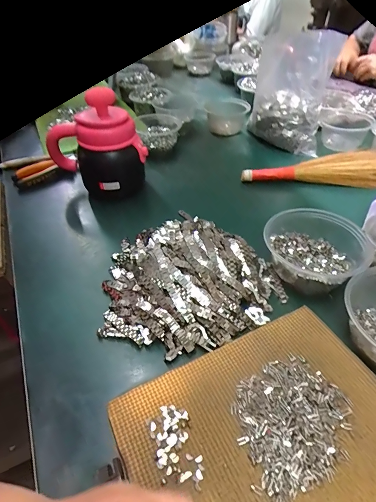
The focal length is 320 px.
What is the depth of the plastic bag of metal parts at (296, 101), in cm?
70.2
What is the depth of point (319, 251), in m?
0.412
